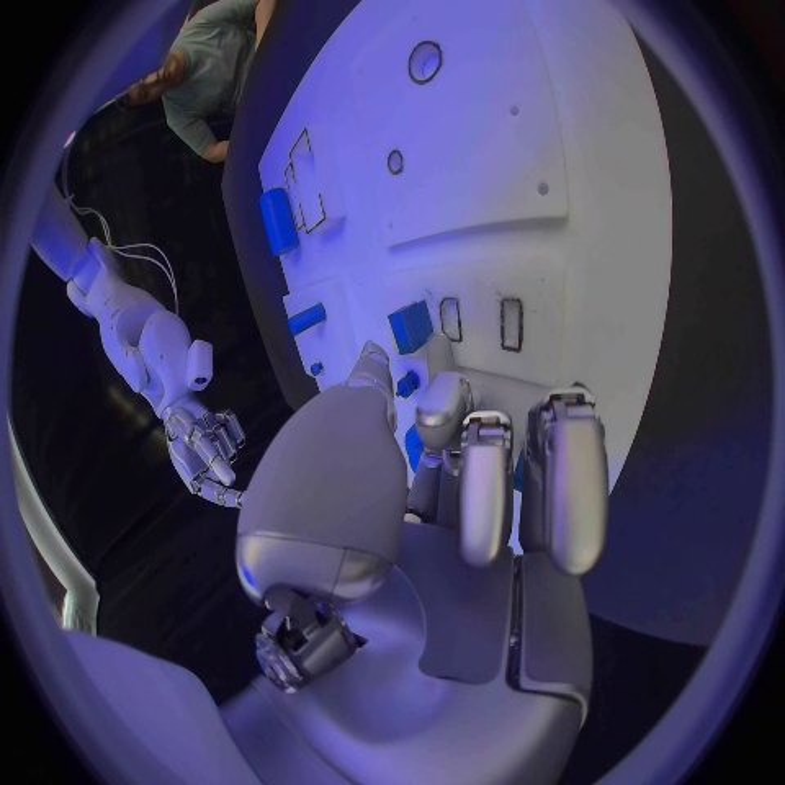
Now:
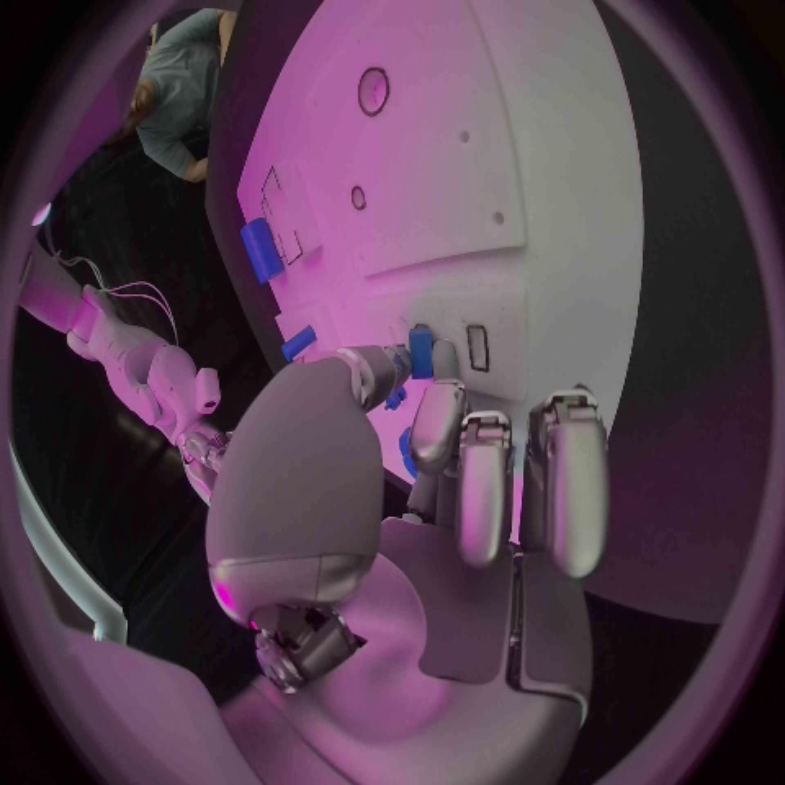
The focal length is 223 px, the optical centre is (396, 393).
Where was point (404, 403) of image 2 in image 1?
[417, 392]
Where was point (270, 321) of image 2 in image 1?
[276, 302]
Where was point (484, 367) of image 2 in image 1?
[516, 346]
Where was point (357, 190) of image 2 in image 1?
[395, 154]
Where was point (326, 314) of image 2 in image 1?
[340, 292]
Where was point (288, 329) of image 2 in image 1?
[295, 307]
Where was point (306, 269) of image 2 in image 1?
[324, 242]
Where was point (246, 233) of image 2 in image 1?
[264, 200]
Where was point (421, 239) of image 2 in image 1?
[460, 205]
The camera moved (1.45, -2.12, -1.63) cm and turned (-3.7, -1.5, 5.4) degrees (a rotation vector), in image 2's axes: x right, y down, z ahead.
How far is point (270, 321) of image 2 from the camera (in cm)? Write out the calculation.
Match in image 1: (276, 302)
Lens distortion: too large to triangulate
Depth ≈ 35.4 cm
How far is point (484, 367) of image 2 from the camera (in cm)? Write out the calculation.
Match in image 1: (516, 346)
Lens distortion: too large to triangulate
Depth ≈ 12.2 cm
